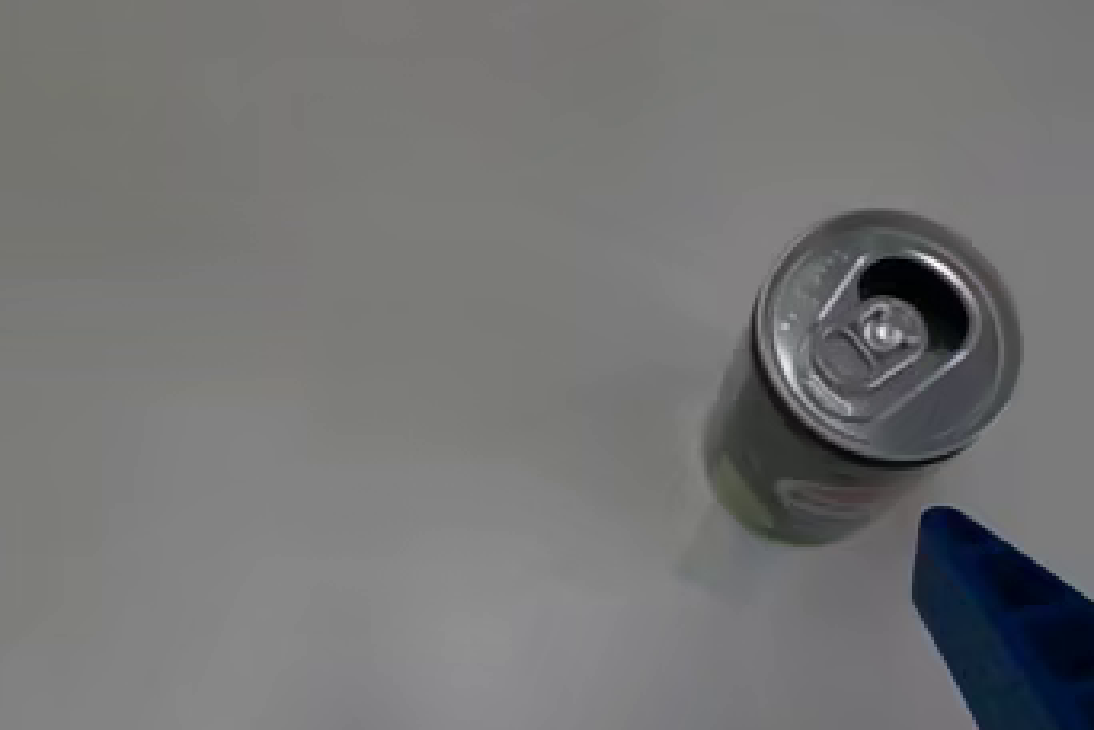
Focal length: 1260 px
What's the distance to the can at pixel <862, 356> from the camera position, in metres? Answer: 0.248
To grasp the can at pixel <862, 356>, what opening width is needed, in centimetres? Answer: 4.6
